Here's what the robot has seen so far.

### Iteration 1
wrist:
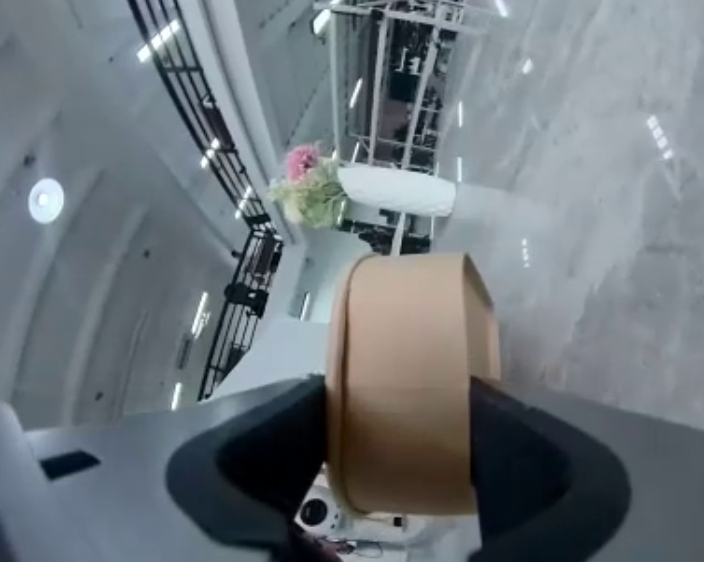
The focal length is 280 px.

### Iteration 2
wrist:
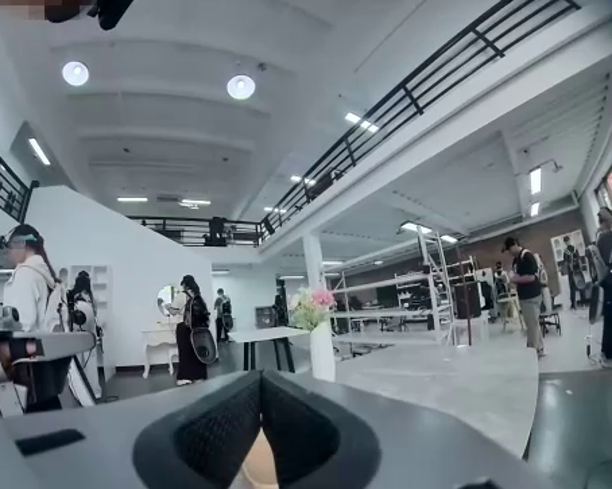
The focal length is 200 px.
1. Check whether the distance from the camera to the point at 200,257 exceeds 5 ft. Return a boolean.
True
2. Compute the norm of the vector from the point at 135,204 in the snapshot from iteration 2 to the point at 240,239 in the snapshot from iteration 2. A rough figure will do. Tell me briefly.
Around 17 ft.
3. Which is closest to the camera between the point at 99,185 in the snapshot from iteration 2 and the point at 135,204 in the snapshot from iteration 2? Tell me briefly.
The point at 99,185 in the snapshot from iteration 2 is nearer.
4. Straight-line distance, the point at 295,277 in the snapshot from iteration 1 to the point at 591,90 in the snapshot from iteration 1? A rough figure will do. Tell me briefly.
Just about 18 ft.
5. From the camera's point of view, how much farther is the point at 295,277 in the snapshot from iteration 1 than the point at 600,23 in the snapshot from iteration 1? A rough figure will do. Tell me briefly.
Depth difference is 17 ft.
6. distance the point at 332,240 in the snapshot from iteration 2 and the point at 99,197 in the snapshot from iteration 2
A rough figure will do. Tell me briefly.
The distance is about 29 ft.
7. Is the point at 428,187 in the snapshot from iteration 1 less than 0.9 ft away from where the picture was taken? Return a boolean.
False
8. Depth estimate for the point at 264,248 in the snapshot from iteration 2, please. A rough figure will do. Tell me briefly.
Roughly 18 ft.
